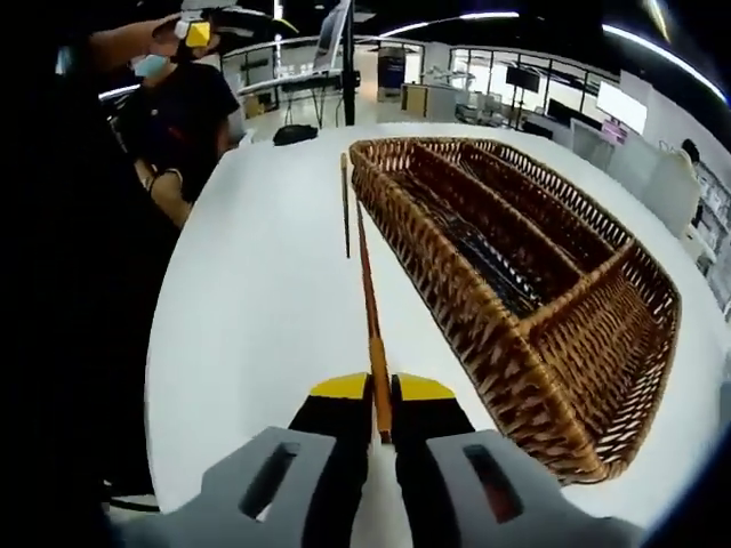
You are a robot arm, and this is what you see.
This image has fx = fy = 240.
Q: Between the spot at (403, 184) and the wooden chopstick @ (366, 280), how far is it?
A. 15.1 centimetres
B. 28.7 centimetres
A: A
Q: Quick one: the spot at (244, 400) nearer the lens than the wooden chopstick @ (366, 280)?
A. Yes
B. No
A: A
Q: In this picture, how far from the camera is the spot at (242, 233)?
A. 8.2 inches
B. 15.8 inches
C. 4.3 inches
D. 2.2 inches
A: A
